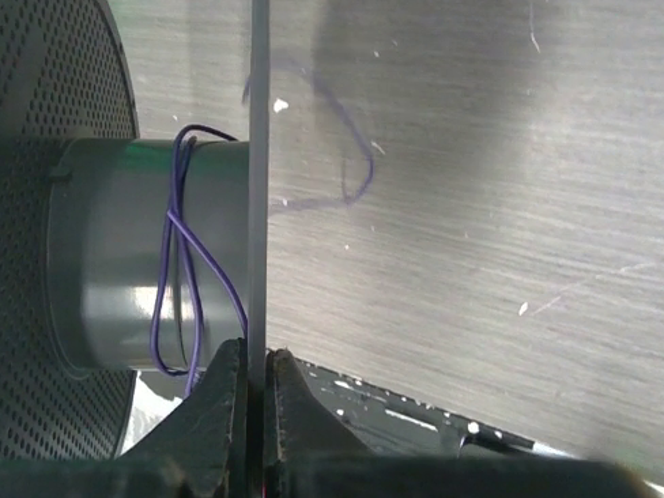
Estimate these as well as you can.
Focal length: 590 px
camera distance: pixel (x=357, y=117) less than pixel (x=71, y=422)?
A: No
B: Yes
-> A
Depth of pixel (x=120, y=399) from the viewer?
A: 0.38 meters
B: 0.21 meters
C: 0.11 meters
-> B
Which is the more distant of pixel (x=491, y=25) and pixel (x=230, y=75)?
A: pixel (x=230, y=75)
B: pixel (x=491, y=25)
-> A
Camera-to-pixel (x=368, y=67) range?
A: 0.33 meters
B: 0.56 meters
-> A
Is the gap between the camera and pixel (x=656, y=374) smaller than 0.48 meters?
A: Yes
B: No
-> A
